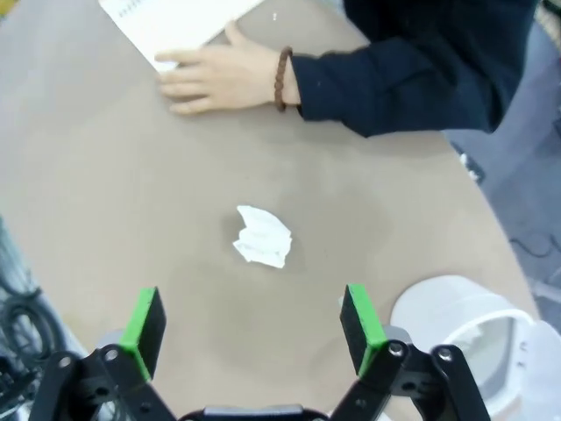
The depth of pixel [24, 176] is 38.4 cm.
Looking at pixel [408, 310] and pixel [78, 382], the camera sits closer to pixel [78, 382].
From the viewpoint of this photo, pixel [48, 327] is 55.0 cm away.
